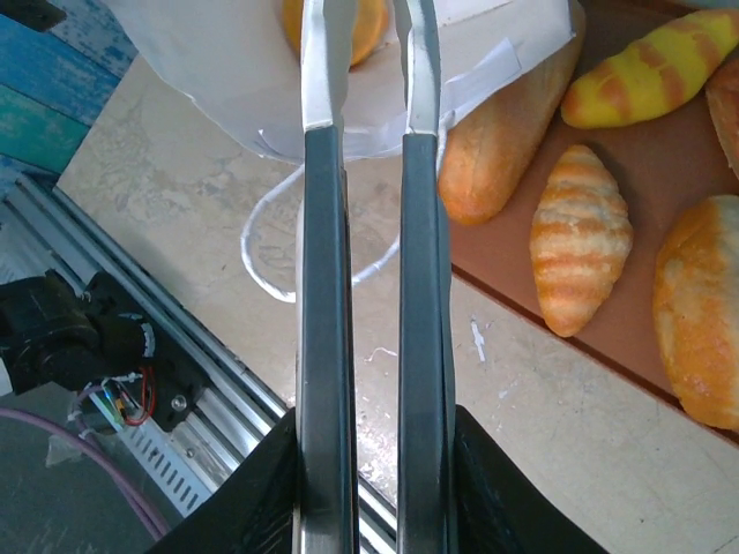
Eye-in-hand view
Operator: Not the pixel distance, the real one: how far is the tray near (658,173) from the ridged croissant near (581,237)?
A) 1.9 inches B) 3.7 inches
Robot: B
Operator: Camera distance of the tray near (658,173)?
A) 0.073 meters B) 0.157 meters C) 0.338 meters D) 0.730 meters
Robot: C
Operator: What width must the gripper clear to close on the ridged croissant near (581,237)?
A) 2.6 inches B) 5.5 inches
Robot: A
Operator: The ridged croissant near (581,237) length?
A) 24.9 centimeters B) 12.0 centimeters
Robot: B
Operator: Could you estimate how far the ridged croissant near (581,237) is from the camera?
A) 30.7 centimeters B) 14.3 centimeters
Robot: A
